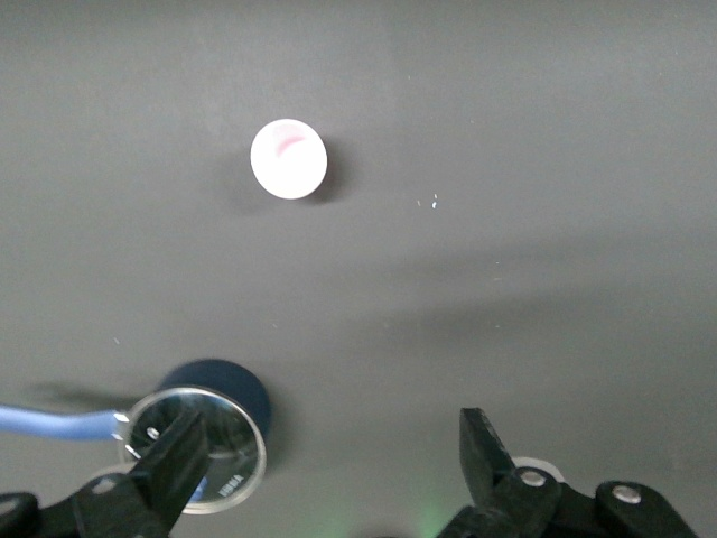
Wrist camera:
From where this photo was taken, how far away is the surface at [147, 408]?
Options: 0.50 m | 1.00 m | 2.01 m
0.50 m
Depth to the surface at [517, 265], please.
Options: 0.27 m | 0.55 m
0.55 m
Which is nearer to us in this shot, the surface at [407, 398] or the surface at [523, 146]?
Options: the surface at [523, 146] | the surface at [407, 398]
the surface at [523, 146]
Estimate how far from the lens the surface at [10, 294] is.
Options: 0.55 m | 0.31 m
0.55 m
